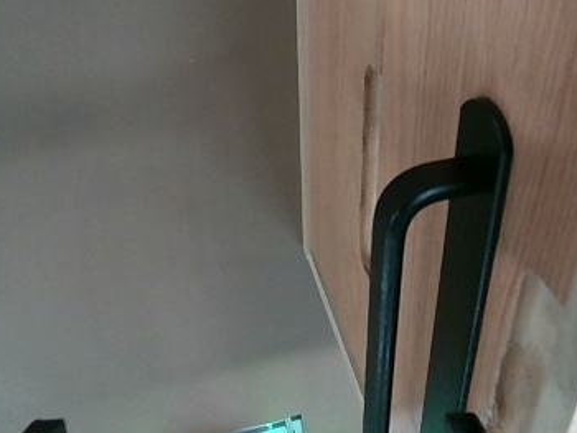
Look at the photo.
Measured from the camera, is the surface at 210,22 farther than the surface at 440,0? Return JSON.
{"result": true}
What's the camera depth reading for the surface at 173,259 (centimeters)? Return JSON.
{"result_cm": 52}
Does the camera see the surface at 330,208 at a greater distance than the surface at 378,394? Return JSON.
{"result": true}
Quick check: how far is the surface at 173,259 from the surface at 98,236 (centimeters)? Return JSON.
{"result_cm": 6}
